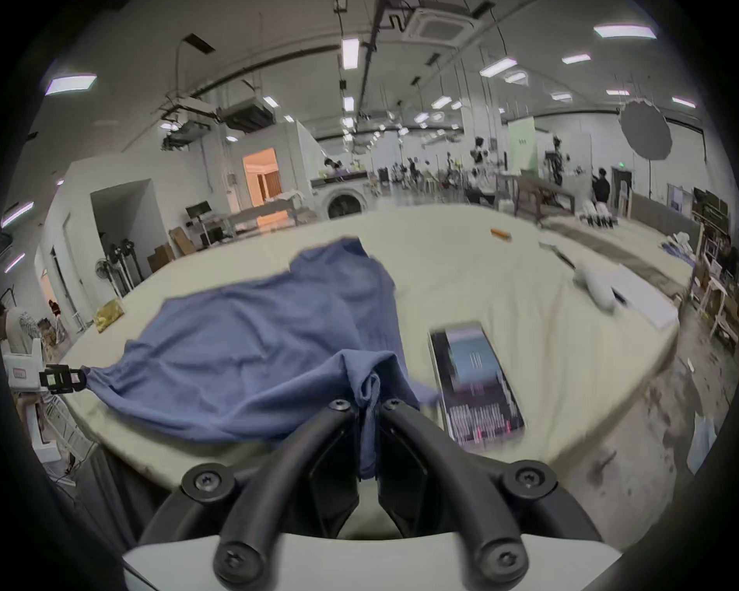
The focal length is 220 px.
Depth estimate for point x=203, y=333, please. 343 mm.
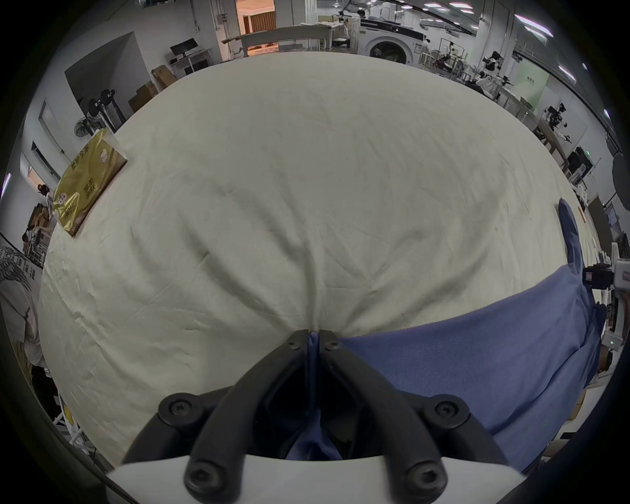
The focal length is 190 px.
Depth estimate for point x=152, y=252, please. 110 mm.
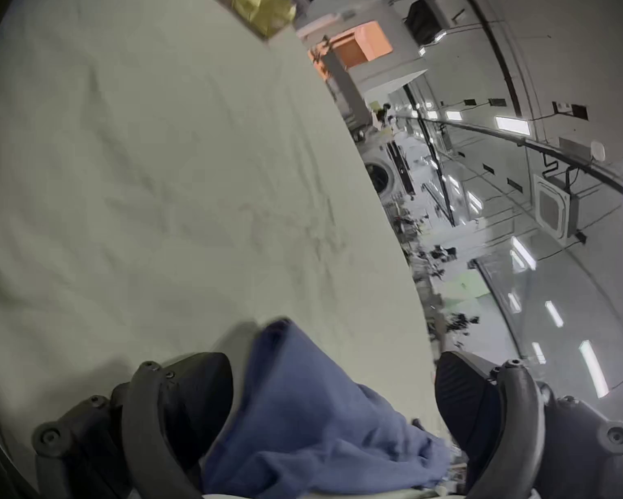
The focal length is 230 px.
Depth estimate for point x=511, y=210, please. 5898 mm.
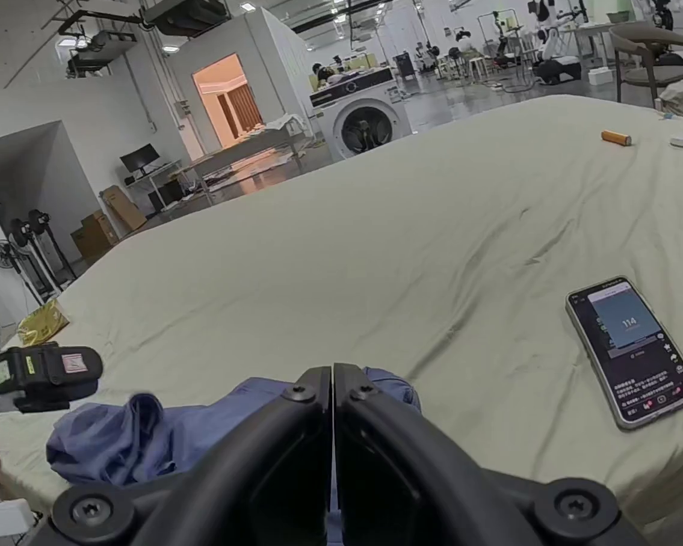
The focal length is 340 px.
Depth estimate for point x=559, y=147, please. 597 mm.
